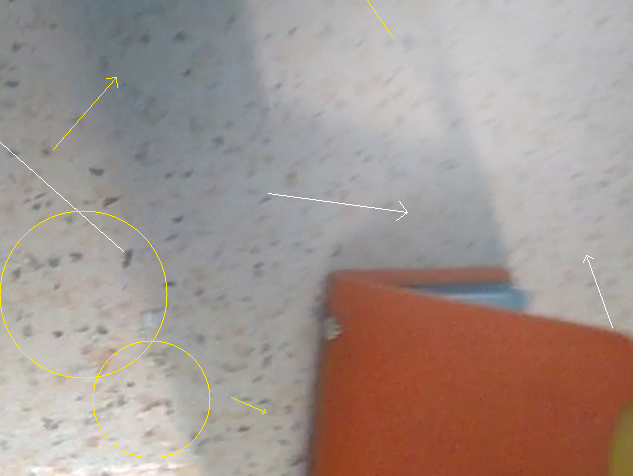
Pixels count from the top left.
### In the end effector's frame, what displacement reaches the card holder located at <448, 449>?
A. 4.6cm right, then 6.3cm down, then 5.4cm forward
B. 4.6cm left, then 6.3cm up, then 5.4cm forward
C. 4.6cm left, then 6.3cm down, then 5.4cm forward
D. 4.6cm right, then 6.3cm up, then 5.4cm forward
A.

